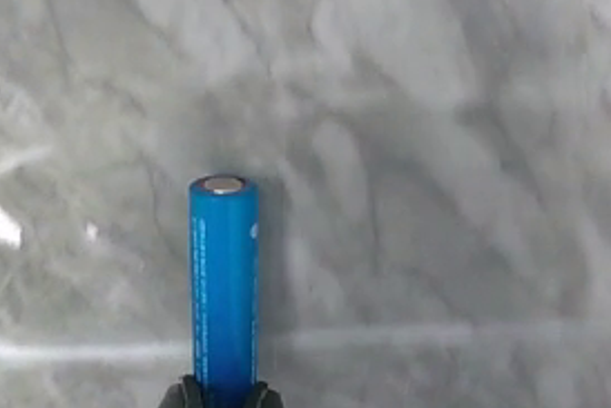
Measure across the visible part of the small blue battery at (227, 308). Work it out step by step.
Real size: about 1.0 cm
Edge pixels: (192, 308), (257, 308)
Size in pixels = 257 - 192 = 65 px
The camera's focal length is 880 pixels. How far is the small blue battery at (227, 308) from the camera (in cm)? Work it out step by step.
Distance from the camera = focal length * real size / size in pixels = 880 * 1.0 / 65 = 13.5 cm
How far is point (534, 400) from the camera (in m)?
0.152
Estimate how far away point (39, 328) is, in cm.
15.6
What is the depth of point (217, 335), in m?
0.138
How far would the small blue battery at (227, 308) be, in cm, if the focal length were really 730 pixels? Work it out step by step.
Distance from the camera = focal length * real size / size in pixels = 730 * 1.0 / 65 = 11.2 cm
